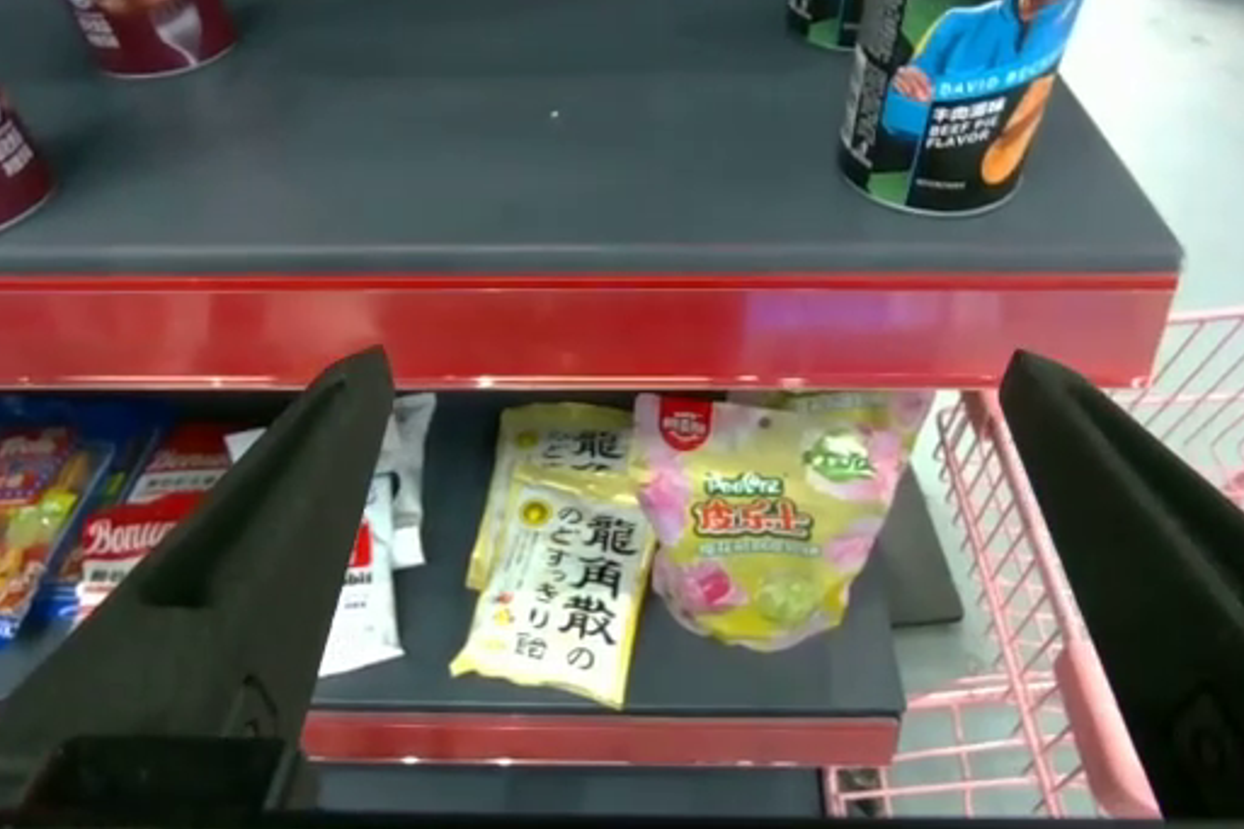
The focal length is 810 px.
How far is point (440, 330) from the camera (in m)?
0.28
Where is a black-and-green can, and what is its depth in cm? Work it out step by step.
Location: (966, 25)
Edges: (855, 59), (1045, 97)
Apparent span = √((1045 − 855)² + (97 − 59)²) = 194 px
Real span ≈ 6.0 cm
Distance = focal length × real span ÷ apparent span = 810 × 6.0 ÷ 194 = 25.1 cm
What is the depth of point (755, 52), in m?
0.38
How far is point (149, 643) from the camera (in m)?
0.07
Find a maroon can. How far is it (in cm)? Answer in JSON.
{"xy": [153, 18], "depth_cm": 36.4}
